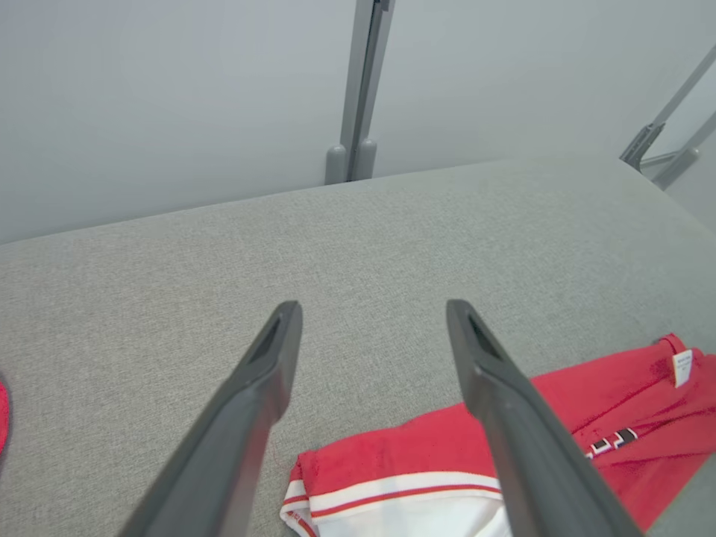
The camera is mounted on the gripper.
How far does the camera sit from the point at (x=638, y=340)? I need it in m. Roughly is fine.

0.36 meters

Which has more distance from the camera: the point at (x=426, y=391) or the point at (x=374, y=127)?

the point at (x=374, y=127)

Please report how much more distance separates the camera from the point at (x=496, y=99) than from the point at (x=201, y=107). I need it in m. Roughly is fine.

0.22 meters

